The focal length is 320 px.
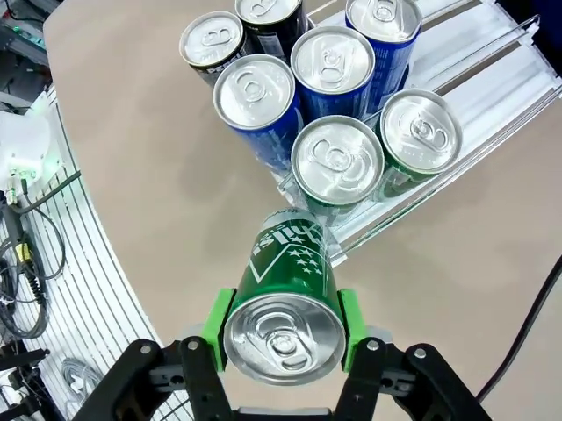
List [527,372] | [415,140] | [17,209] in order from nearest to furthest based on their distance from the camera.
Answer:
[415,140], [527,372], [17,209]

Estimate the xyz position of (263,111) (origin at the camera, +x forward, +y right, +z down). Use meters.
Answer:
(0.180, -0.010, -0.063)

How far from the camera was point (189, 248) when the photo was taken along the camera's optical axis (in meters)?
0.341

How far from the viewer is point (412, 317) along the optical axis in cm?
29.3

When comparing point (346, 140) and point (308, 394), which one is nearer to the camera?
point (346, 140)

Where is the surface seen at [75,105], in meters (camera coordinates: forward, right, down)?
(0.386, -0.310, -0.169)

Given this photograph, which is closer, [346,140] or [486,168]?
[346,140]

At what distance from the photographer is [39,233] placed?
556 mm

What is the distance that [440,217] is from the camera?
29.2 cm

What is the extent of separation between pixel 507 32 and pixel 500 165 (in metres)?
0.181

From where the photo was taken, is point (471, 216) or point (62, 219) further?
point (62, 219)

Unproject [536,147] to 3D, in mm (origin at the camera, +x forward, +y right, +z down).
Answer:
(269, 291, -80)

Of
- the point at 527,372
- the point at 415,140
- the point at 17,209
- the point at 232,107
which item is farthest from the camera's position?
the point at 17,209

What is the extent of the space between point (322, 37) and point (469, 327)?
0.308 metres

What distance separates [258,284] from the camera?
0.388 feet

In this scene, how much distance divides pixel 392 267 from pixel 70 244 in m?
0.583

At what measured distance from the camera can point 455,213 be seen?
0.288m

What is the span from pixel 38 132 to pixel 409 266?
0.722 metres

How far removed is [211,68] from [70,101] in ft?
1.094

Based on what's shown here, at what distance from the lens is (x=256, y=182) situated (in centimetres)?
32.8

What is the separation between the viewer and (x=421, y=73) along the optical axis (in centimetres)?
29.3

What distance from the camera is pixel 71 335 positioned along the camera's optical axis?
533 mm

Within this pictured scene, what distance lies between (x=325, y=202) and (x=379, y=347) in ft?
0.295
